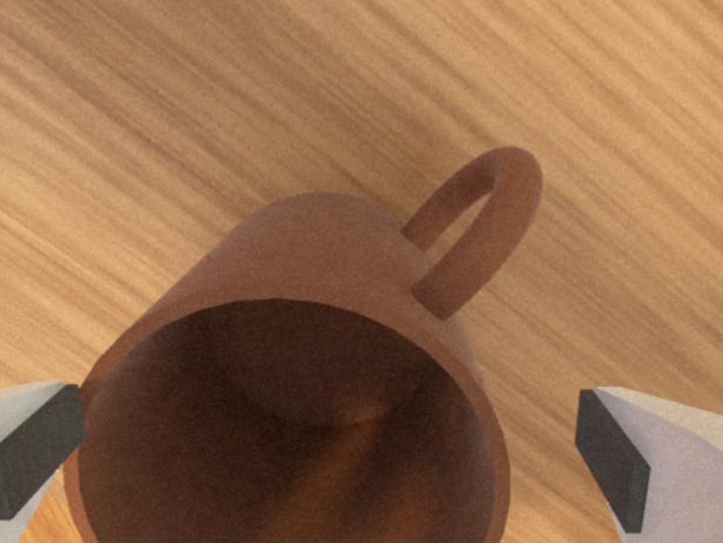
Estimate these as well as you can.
Q1. What distance separates the mug at x=310, y=388 from the camera (centimetres)? Leave out the unit.
A1. 20.5

Q2. Which of the spot at pixel x=313, y=523 and the spot at pixel x=572, y=463 is the camera farther from?
A2. spot at pixel x=572, y=463

Q3. The spot at pixel x=188, y=89 and the spot at pixel x=514, y=487: which of them is farther from the lens?
A3. spot at pixel x=514, y=487

